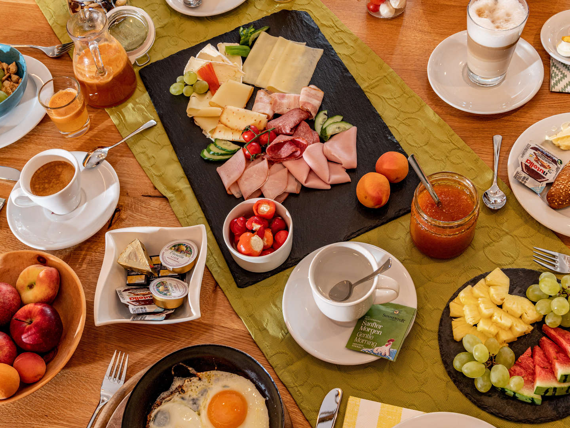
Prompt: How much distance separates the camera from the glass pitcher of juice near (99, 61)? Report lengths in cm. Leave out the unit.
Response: 100.6

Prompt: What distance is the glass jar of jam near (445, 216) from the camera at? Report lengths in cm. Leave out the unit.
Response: 85.0

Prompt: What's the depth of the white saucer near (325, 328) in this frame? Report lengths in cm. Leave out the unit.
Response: 82.4

